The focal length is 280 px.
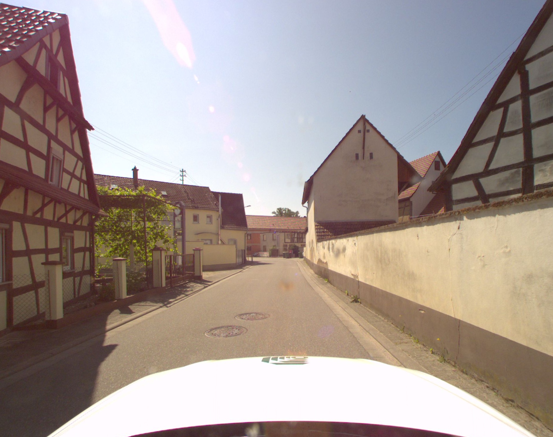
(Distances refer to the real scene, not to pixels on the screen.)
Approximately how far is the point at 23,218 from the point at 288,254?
44891 millimetres

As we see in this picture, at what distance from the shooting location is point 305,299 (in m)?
8.61

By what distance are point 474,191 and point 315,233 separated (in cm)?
889

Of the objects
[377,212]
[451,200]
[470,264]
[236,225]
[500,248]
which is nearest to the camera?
[500,248]

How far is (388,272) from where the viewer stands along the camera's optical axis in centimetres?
556

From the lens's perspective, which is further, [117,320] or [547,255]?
[117,320]

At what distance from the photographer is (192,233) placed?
1167 inches

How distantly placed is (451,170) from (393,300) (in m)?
6.19

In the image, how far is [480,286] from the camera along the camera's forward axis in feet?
9.59

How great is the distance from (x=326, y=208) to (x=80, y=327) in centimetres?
1385

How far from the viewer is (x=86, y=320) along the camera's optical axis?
6498mm

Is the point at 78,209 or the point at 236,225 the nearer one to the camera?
the point at 78,209

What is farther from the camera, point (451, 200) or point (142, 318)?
point (451, 200)

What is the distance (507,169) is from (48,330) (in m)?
11.9

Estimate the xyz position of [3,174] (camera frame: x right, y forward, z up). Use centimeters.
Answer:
(-462, 501, 71)

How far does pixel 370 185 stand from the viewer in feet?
57.0

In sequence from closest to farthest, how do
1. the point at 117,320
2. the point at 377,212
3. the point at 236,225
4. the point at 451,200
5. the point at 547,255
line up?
1. the point at 547,255
2. the point at 117,320
3. the point at 451,200
4. the point at 377,212
5. the point at 236,225

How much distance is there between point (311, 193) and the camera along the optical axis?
19.3 meters

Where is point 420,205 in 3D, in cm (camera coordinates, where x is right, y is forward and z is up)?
(1412, 2793, 114)

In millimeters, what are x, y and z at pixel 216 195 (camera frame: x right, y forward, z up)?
(-7305, 35445, 2625)

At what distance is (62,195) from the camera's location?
24.6 feet

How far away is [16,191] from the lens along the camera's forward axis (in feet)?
19.5

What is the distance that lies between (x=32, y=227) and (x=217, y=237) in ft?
81.3
